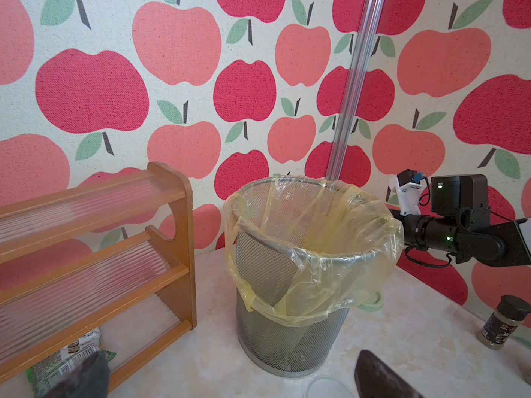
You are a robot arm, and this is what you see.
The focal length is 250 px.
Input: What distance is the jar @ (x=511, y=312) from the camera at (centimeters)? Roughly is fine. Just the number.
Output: 47
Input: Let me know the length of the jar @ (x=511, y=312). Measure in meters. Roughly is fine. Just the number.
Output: 0.11
